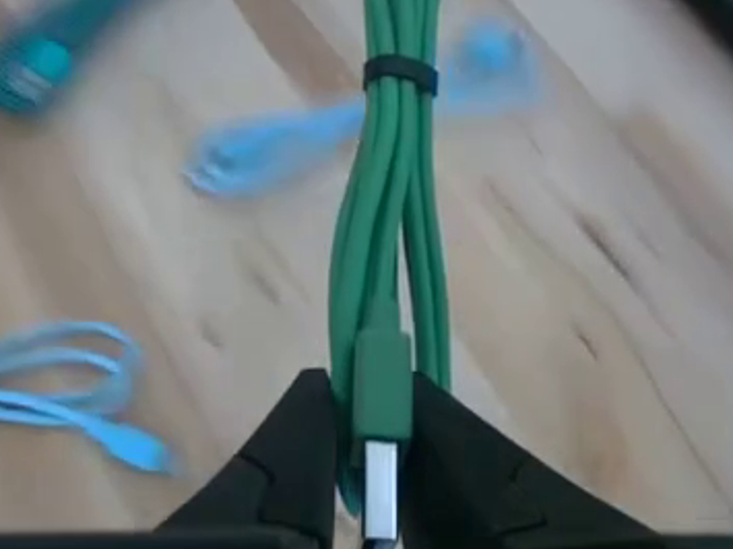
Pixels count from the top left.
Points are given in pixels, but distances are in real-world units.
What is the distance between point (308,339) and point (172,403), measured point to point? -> 5.2 centimeters.
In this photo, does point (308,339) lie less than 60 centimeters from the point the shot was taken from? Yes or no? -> Yes.
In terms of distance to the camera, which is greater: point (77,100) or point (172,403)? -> Point (77,100).
